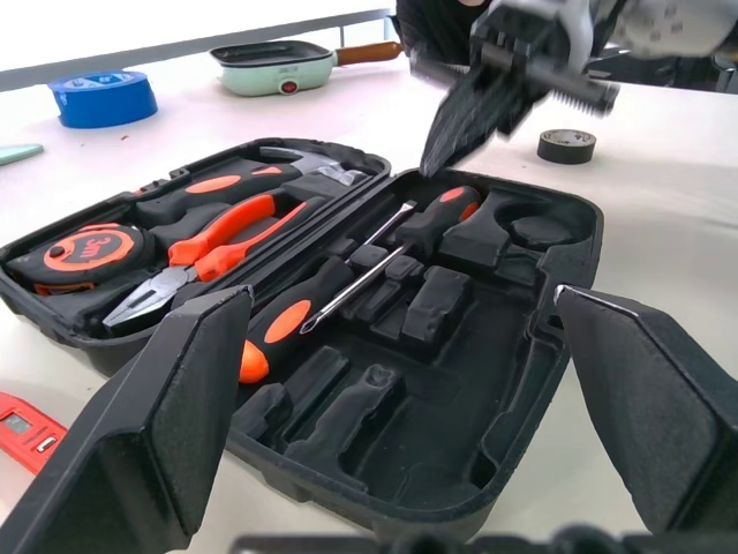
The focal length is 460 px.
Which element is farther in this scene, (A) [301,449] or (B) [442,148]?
(B) [442,148]

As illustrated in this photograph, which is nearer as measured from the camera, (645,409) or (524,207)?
(645,409)

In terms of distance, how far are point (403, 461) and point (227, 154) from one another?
11.68 inches

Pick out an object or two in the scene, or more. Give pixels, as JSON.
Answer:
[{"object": "dark tape ring", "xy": [567, 146]}]

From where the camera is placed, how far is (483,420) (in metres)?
0.176

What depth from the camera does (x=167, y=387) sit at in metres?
0.064

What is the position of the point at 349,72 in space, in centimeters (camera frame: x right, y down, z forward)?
(-2.4, -35.9, 78.3)

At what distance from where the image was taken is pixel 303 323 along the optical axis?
0.211m

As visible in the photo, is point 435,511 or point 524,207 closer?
point 435,511

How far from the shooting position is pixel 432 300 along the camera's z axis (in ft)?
0.716

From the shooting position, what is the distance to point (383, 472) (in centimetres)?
15.8

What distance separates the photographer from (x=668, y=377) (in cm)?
6.7

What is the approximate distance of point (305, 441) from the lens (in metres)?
0.157

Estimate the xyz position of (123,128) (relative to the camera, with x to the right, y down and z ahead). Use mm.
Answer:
(-287, -182, 545)

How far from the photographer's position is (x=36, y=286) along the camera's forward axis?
0.235m

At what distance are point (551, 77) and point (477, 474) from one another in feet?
0.641

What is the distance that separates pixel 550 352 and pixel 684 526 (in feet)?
0.409

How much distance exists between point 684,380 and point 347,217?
0.750ft
